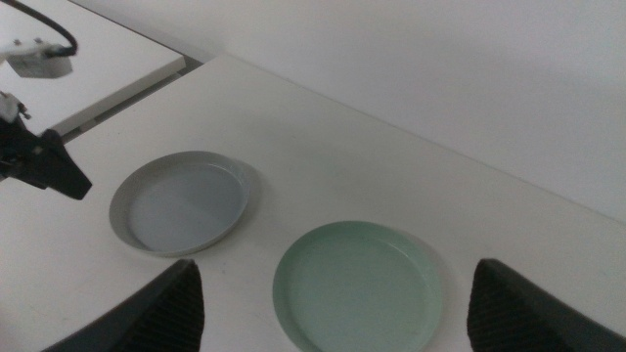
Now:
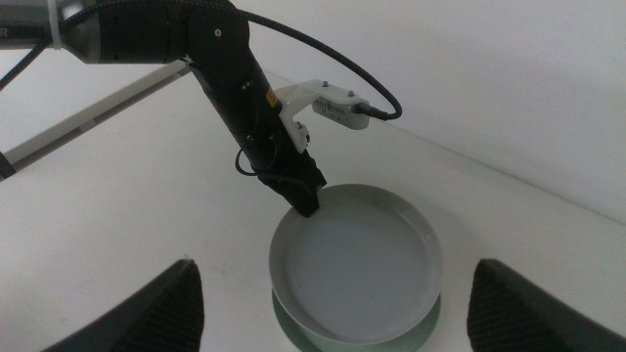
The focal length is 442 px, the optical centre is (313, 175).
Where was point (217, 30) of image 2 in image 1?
moved
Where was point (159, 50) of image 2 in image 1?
moved
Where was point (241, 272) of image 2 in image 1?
[241, 271]
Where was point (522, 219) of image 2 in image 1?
[520, 220]
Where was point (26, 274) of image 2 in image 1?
[27, 273]
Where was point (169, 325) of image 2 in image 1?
on the gripper
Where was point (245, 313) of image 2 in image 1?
[246, 312]
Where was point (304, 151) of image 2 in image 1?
moved
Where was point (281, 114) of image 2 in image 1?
moved
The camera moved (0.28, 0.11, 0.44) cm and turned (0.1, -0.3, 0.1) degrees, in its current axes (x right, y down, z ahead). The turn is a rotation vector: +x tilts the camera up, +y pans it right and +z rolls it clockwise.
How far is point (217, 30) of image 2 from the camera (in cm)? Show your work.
In image 1: it moved, so can't triangulate
Depth by eye: about 34.2 cm
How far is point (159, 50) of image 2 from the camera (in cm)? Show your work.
In image 1: it moved, so can't triangulate
Depth by eye: about 32.9 cm
